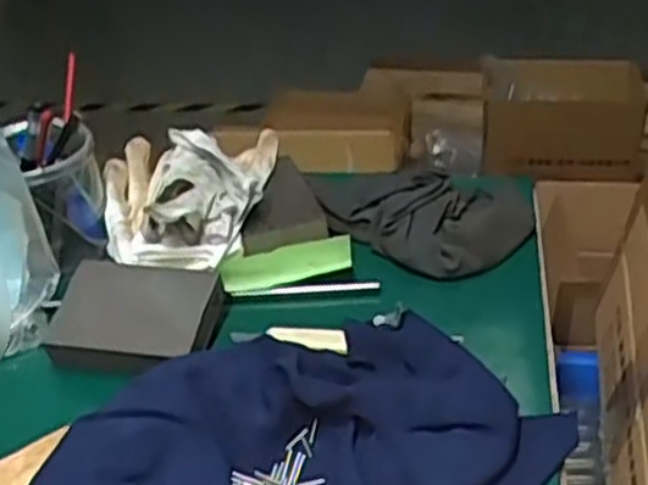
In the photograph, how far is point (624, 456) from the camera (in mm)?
700

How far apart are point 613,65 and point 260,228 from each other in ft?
4.081

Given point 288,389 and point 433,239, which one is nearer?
point 288,389

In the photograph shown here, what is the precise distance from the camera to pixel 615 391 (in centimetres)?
76.7

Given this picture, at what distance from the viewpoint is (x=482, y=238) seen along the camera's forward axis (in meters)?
0.636

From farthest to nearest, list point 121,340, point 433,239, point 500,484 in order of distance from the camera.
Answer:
1. point 433,239
2. point 121,340
3. point 500,484

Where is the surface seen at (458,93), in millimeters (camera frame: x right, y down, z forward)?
(357, -398, 2296)

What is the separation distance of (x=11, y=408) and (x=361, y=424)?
0.222 metres

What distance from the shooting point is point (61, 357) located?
555mm

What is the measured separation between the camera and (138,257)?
0.615 m

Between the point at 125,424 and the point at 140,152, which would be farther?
the point at 140,152

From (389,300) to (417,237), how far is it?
0.050m

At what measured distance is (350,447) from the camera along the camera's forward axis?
46.7 centimetres

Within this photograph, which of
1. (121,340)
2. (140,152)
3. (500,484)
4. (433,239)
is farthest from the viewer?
(140,152)

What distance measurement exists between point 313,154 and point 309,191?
504mm

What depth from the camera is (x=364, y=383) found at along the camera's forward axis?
1.592ft

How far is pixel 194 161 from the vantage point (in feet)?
2.103

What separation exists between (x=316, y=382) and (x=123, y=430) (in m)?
0.108

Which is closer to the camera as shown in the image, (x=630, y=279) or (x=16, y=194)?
(x=16, y=194)

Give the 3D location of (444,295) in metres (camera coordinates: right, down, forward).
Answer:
(0.082, 0.036, 0.588)

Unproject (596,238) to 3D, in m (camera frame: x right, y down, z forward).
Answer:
(0.363, -0.006, 1.147)

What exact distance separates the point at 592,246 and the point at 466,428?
0.753m

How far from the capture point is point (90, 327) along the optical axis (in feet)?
1.793
